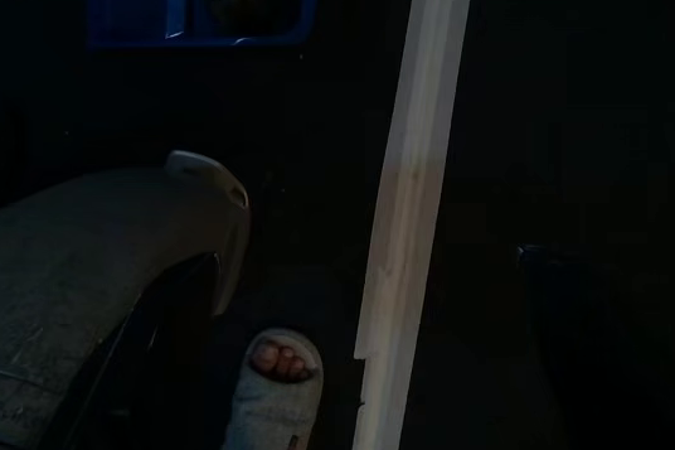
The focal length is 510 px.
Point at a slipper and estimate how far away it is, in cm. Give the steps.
Pixel: (272, 419)
Edge pixels: (236, 391), (316, 413)
Apparent span = sqrt((316 - 236)^2 + (413 - 391)^2) = 83 px
Physical span: about 9.7 cm
Distance = focal length * physical span / apparent span = 510 * 9.7 / 83 = 59.6 cm
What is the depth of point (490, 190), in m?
0.589
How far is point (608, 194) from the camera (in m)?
0.603
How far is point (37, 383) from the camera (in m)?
0.094
